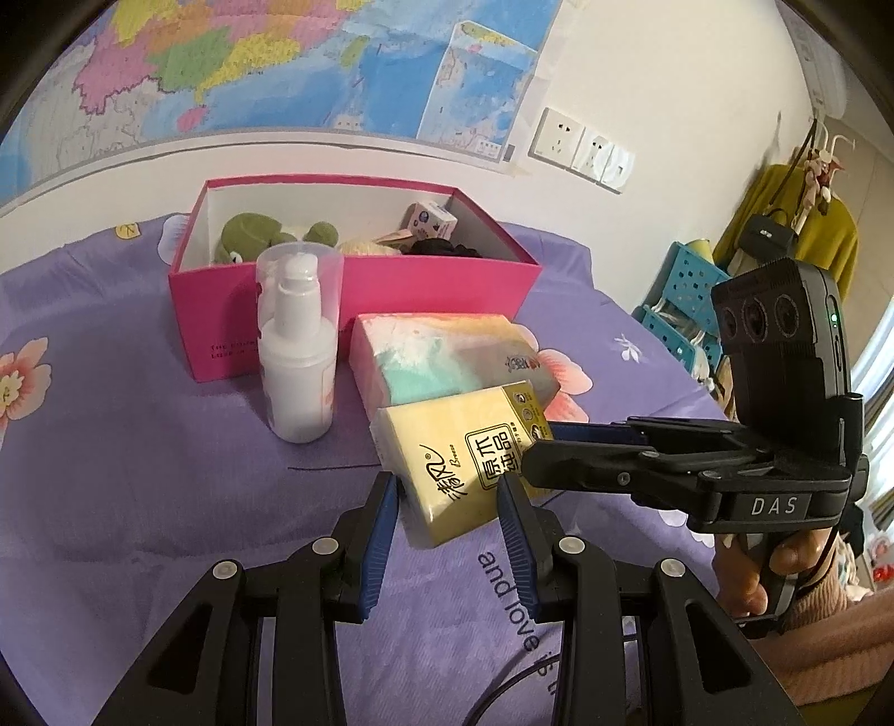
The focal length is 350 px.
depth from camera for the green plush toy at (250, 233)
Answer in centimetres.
25.1 cm, roughly.
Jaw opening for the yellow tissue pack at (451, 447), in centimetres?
Approximately 5.0 cm.
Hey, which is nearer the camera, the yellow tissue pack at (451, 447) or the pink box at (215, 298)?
The yellow tissue pack is closer to the camera.
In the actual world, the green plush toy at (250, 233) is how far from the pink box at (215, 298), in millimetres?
Looks like 129 mm.
